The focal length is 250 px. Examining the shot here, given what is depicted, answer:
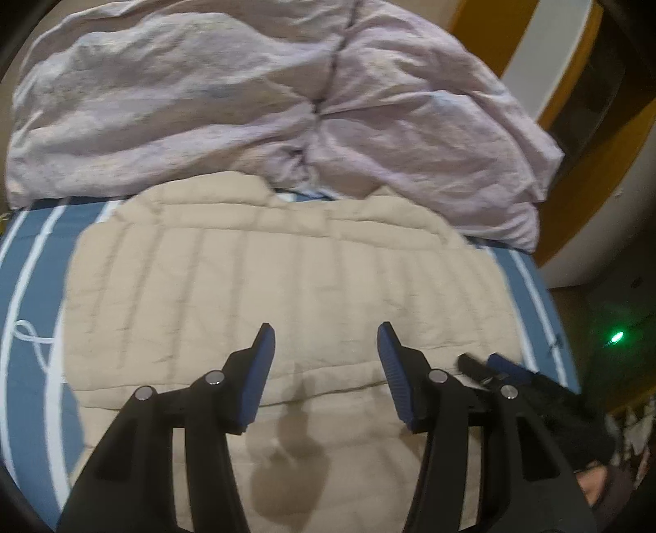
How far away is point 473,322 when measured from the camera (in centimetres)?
26.1

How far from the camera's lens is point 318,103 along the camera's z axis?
12.39 inches

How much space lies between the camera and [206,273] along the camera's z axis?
0.220m

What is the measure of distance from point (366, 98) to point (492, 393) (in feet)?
1.091

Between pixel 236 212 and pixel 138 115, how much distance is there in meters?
0.201

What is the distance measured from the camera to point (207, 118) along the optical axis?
0.835 ft

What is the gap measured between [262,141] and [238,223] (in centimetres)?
12.2

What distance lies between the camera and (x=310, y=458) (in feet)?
0.487

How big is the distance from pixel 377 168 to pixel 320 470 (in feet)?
1.166

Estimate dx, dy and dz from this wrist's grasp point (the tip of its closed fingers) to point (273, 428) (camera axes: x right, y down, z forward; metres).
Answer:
(-0.040, 0.085, 0.028)

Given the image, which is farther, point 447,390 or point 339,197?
point 339,197

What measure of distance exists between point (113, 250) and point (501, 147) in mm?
537

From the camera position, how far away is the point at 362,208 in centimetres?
33.0

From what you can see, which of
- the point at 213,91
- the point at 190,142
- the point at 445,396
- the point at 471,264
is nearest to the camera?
the point at 445,396

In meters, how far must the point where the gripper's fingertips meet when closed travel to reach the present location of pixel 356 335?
0.112

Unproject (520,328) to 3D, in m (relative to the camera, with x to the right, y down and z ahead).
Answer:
(0.327, 0.103, 0.326)

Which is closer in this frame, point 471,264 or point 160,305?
point 160,305

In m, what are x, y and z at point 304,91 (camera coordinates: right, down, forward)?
(-0.031, -0.240, 0.283)

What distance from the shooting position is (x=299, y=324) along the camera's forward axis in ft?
0.732

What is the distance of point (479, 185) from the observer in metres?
0.341

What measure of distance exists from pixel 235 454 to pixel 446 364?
218mm

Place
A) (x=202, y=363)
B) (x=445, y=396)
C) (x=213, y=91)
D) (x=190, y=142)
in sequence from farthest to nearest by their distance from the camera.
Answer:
1. (x=190, y=142)
2. (x=213, y=91)
3. (x=202, y=363)
4. (x=445, y=396)

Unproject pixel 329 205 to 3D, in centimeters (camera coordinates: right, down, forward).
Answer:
(0.3, -8.2, 32.4)

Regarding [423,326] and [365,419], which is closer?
[365,419]

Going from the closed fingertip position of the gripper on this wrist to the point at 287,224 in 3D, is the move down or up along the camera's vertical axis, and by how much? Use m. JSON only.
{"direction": "up", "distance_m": 0.083}

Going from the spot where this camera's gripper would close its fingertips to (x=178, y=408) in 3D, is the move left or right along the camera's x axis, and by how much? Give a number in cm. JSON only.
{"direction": "left", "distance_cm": 4.8}

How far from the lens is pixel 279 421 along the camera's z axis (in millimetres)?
163
